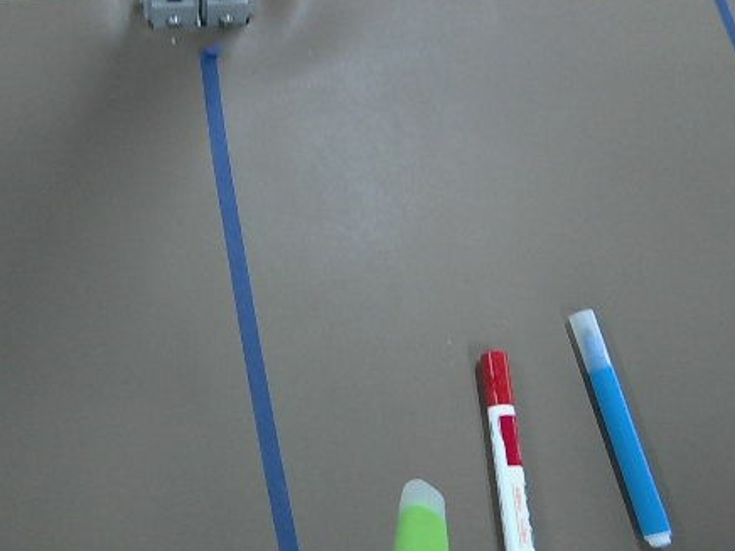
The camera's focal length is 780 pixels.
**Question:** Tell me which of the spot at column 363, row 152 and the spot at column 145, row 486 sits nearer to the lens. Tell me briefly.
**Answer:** Should be the spot at column 145, row 486.

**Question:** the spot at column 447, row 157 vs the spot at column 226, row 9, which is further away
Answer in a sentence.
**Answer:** The spot at column 447, row 157 is the more distant one.

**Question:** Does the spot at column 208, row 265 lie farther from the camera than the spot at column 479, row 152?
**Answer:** no

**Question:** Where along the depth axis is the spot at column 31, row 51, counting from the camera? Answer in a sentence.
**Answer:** Its depth is about 482 mm.

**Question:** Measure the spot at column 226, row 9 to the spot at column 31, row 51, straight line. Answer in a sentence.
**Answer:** My estimate is 141 mm.

